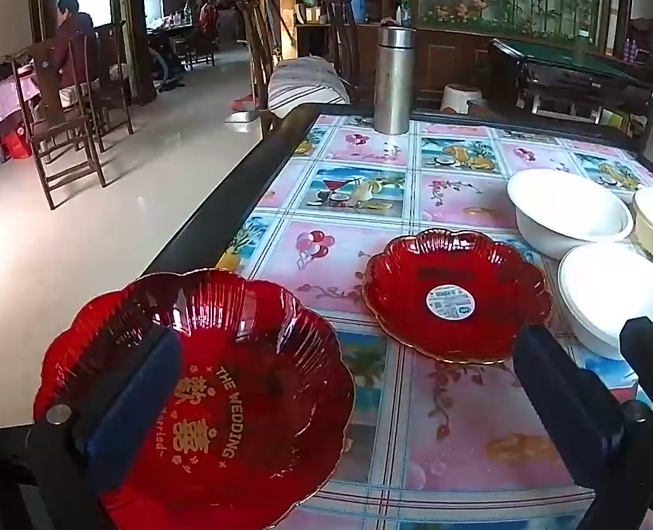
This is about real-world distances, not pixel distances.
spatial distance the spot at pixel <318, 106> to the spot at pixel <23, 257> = 1.83 m
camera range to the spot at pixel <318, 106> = 0.77 m
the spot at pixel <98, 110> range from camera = 2.57 m
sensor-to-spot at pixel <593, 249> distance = 0.30 m
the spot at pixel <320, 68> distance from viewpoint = 1.79 m
